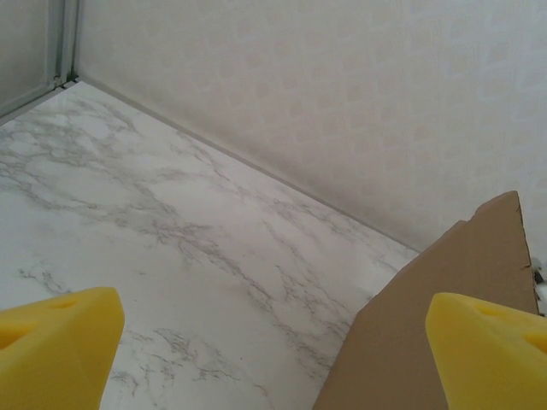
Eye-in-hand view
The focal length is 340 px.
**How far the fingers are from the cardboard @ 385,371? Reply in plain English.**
Right now, the cardboard is 22.3 cm from the gripper tips.

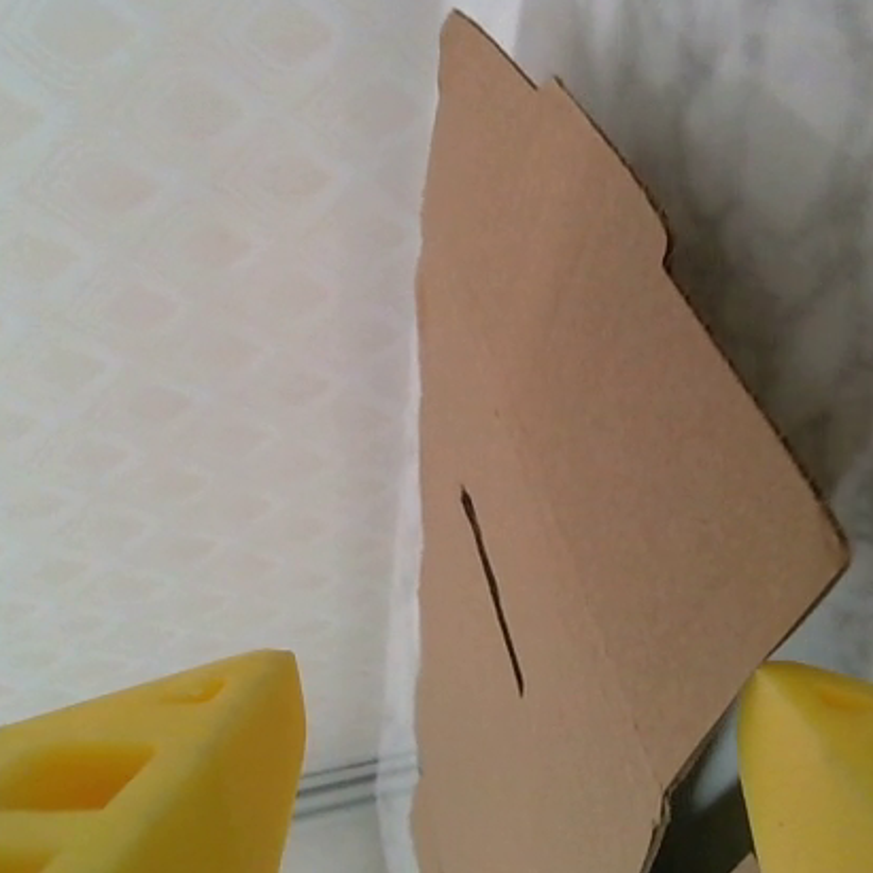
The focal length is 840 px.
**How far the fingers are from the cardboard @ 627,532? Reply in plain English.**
Right now, the cardboard @ 627,532 is 3.6 cm from the gripper tips.

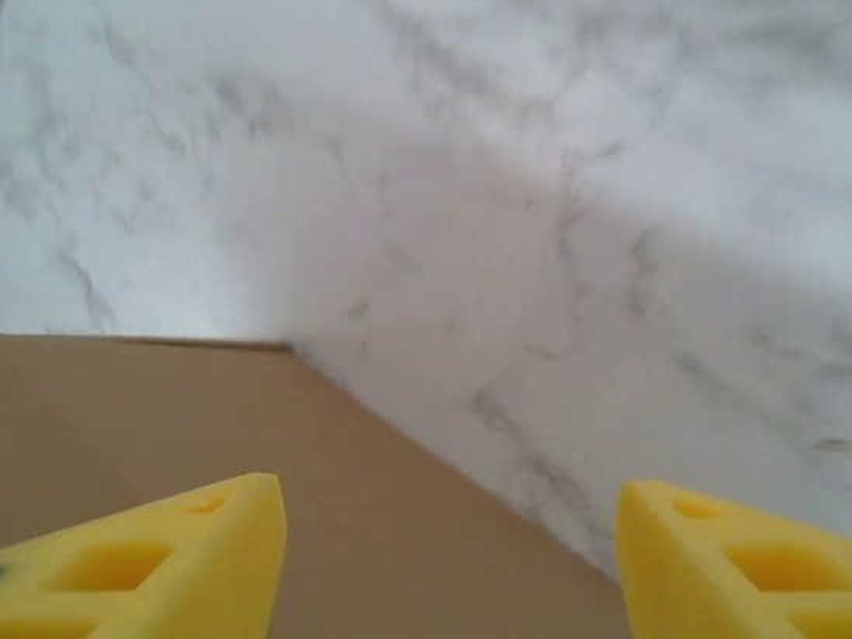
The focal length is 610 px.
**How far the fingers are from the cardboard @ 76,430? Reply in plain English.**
Right now, the cardboard is 15.4 cm from the gripper tips.

